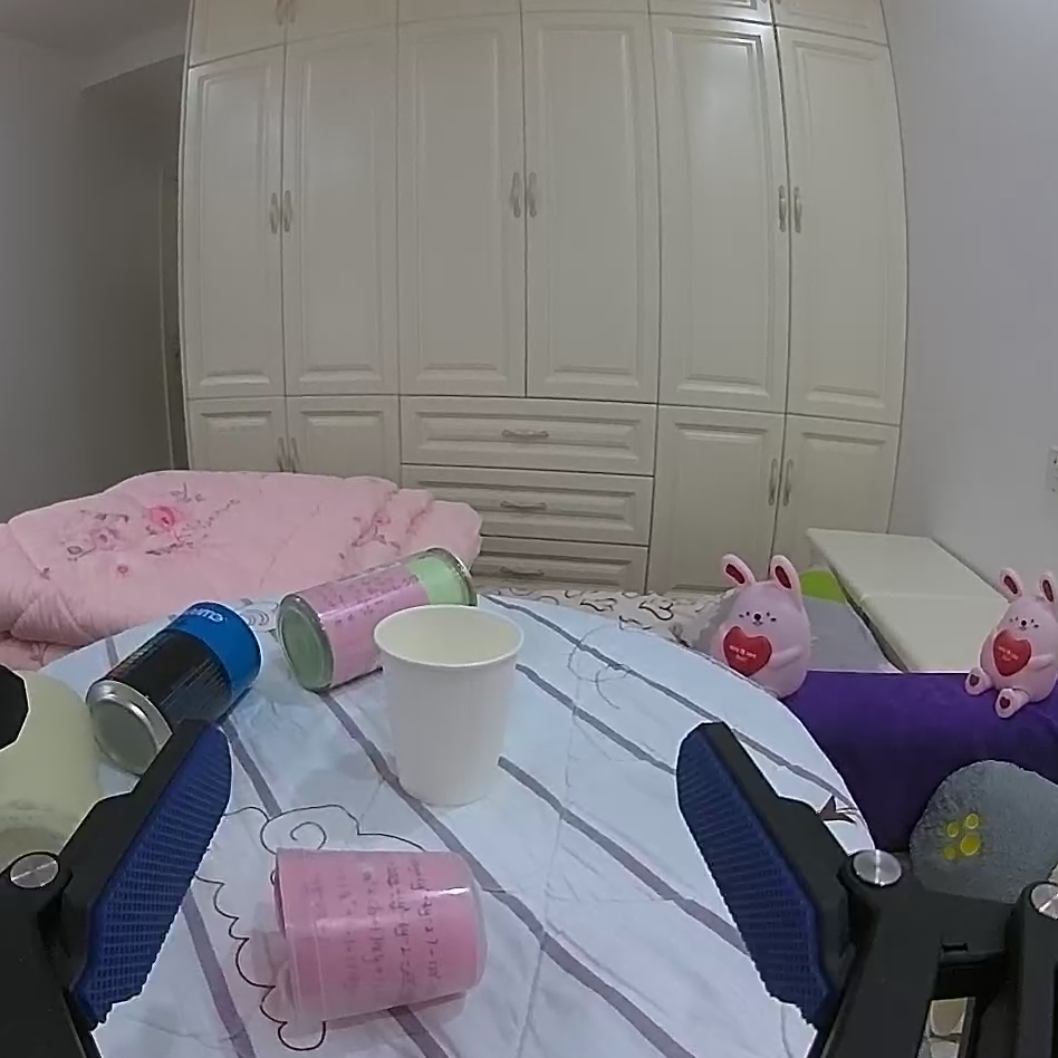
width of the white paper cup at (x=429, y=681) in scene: 5.7 centimetres.
